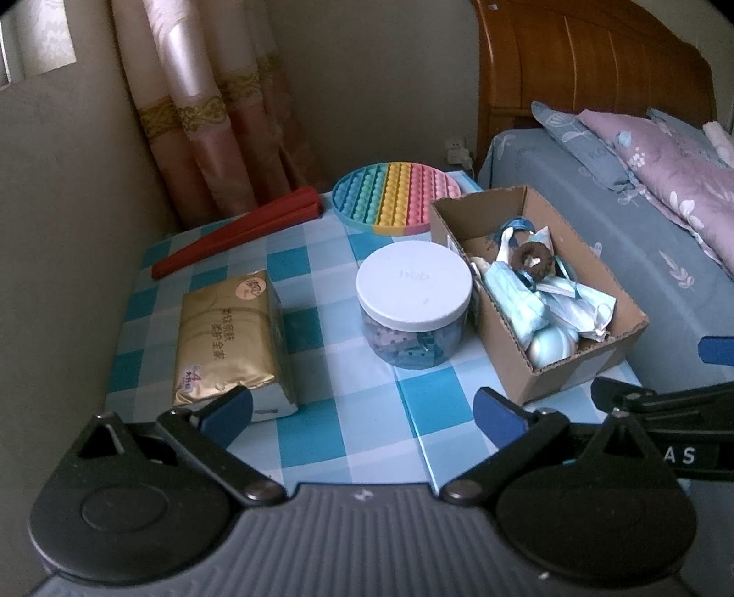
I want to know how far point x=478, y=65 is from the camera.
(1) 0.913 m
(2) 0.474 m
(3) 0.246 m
1
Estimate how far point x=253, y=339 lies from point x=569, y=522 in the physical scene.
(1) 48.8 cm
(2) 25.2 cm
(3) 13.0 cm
2
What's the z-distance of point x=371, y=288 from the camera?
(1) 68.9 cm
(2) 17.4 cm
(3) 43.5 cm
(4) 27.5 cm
4
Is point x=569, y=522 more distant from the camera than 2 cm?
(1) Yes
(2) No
1
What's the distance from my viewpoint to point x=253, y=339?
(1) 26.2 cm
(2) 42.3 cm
1
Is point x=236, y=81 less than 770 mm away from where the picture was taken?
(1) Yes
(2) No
1
